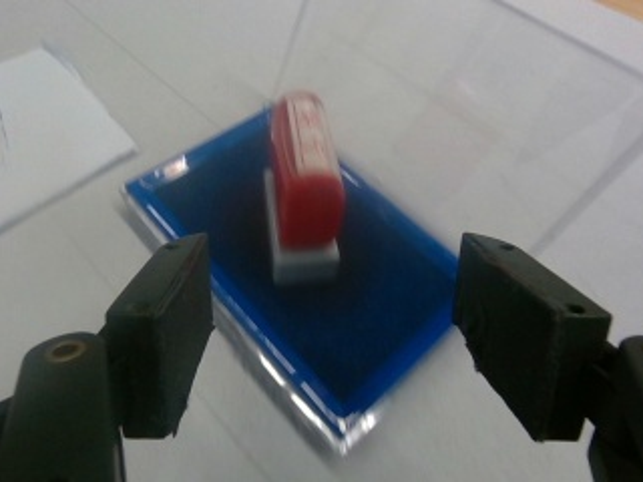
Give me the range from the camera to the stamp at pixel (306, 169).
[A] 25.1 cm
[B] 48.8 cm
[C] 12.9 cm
[C]
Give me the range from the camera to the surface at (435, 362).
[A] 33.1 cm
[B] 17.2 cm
[B]
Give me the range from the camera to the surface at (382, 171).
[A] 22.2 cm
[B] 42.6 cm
[A]
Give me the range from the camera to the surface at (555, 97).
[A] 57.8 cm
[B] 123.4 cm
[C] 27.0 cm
[C]
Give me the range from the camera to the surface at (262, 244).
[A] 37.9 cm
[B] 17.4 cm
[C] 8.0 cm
[B]
